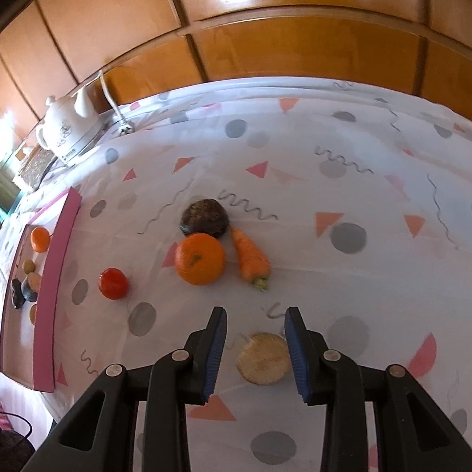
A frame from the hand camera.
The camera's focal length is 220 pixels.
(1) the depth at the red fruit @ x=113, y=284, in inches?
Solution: Close to 6.6 in.
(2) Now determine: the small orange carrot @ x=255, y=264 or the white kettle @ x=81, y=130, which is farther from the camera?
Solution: The white kettle is the farther one.
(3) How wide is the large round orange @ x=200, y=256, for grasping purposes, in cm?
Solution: I'd put it at 3.7 cm.
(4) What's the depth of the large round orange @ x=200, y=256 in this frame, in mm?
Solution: Roughly 152 mm from the viewpoint.
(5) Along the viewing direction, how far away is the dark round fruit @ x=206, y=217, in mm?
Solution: The dark round fruit @ x=206, y=217 sits about 181 mm away.
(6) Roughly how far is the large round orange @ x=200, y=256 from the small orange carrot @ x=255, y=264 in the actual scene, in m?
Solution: About 0.039 m apart.
